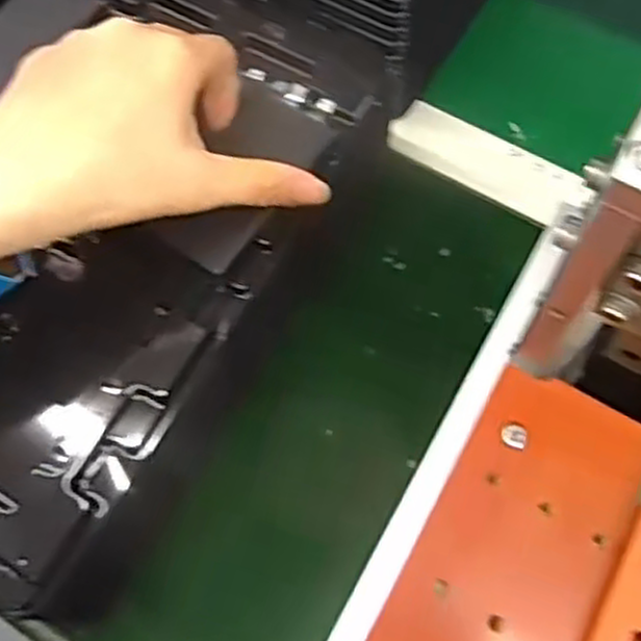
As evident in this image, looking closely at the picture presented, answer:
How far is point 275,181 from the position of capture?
328 mm

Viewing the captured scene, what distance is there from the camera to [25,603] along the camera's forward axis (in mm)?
314

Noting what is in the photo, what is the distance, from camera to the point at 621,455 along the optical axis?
29.6 cm

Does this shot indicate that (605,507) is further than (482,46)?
No

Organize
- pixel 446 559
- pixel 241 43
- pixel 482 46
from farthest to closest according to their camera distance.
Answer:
pixel 482 46 > pixel 241 43 > pixel 446 559

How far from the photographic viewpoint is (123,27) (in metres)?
0.30

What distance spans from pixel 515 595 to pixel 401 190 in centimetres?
22.2

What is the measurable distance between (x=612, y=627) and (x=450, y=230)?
22.7 centimetres

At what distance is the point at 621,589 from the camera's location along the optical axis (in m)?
0.27

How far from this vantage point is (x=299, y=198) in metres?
0.34

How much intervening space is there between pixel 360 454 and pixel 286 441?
3.7 cm

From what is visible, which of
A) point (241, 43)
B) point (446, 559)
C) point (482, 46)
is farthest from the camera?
point (482, 46)

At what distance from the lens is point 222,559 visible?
401mm

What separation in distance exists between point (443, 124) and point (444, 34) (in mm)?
60

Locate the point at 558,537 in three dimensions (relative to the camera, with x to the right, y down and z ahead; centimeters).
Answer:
(8.3, 7.2, 29.3)

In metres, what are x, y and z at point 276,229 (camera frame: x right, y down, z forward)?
(-0.018, -0.041, 0.347)

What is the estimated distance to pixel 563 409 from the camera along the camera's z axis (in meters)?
0.30

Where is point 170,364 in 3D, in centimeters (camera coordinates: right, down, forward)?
(-6.0, 1.5, 34.6)

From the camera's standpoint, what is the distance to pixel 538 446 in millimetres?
300

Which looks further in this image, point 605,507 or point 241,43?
point 241,43

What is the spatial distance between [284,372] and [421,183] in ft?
0.41

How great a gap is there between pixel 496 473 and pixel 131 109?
184 mm
